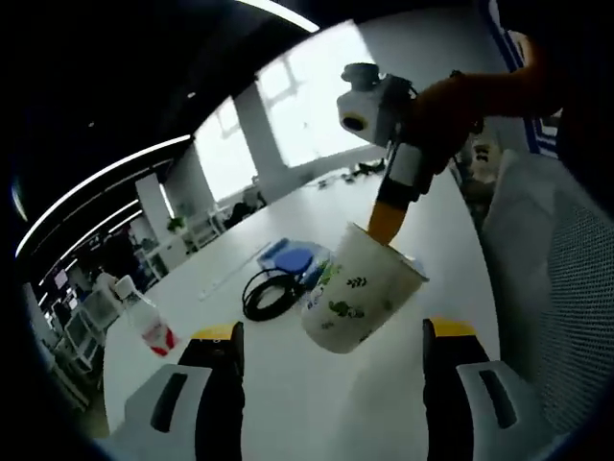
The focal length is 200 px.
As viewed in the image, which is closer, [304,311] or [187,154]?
[304,311]

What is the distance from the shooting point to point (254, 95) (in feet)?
8.109

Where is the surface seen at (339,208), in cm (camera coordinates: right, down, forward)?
(4.1, -9.6, 71.1)

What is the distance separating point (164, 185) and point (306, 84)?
5.152 m

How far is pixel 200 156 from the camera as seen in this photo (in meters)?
3.689

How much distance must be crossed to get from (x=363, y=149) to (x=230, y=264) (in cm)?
218.6

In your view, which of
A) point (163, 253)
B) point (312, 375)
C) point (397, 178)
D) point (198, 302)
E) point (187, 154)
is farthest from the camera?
point (187, 154)

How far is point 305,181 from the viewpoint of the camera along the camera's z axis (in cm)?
285.8

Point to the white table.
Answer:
[288,414]

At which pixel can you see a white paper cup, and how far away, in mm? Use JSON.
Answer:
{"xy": [357, 300], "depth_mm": 120}

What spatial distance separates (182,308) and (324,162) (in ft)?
8.232

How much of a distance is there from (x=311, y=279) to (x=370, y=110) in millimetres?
282

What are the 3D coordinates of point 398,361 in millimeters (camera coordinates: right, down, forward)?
(72, 126, 169)

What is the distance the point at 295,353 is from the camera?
0.221 m

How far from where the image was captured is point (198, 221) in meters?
2.872

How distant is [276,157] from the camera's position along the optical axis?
288.5 cm

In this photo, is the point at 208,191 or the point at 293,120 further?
the point at 208,191

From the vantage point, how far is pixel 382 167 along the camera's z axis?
1.164 meters

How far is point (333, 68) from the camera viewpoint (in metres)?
1.879
